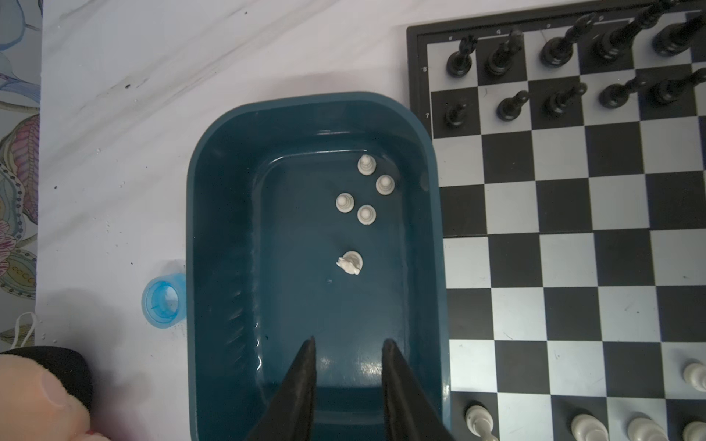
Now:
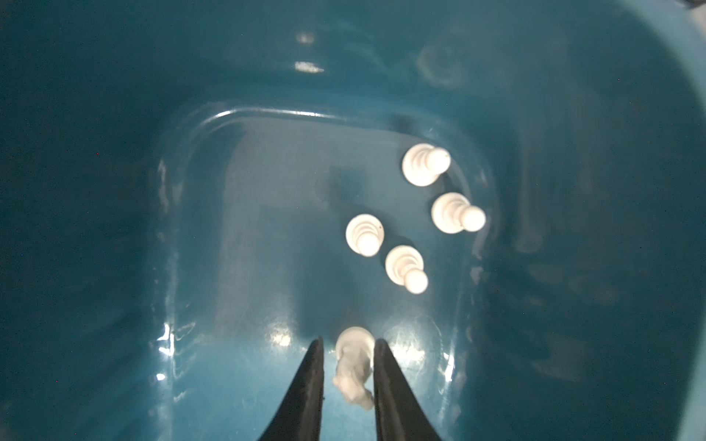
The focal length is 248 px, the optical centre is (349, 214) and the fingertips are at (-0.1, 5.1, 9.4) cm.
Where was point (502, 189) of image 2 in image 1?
[401, 167]
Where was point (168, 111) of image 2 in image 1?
[254, 163]
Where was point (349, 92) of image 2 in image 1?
[327, 139]
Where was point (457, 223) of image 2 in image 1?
[387, 189]
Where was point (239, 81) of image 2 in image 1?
[282, 144]
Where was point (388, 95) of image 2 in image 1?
[343, 137]
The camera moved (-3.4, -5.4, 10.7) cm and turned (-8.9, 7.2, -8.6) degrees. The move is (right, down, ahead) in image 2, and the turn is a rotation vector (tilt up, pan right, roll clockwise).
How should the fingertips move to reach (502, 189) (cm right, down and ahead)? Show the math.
Match in image 1: (401, 167)
Lens distortion: small
Corrected for the turn = (401, 167) rotated by (8.9, -7.2, 8.6) degrees = (380, 133)
Shift in x = 380 - 502 = -122 px
Pixels from centre = 380 - 349 = 31 px
Depth = (focal length * move right - pixels from centre * move ahead) / shift = (248 * (-3.4) - 31 * 10.7) / (-122) = (-843.2 - 331.7) / (-122) = -1174.9 / (-122) = 9.6 cm
Right of the camera = (x - centre x) * depth / focal length = (502 - 349) * 9.6 / 248 = 5.9 cm
Down from the camera = (y - centre y) * depth / focal length = (189 - 214) * 9.6 / 248 = -1.0 cm
Offset = (right, down, depth) - fingertips = (5.9, -1.0, 9.6) - (-0.1, 5.1, 9.4) = (6.0, -6.1, 0.2) cm
Between the fingers? no
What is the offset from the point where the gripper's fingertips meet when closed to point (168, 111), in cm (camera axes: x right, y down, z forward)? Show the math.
Match in image 1: (254, 163)
Lens distortion: small
Corrected for the turn = (254, 163) rotated by (8.9, -7.2, 8.6) degrees = (223, 99)
Shift in x = 223 - 168 = 55 px
Pixels from centre = 223 - 349 = -126 px
Depth = (focal length * move right - pixels from centre * move ahead) / shift = (248 * (-3.4) - (-126) * 10.7) / 55 = (-843.2 - (-1348.2)) / 55 = 505 / 55 = 9.2 cm
Right of the camera: about -6.7 cm
Down from the camera: about -3.6 cm
Offset = (right, down, depth) - fingertips = (-6.7, -3.6, 9.2) - (-0.1, 5.1, 9.4) = (-6.6, -8.7, -0.2) cm
Between the fingers? no
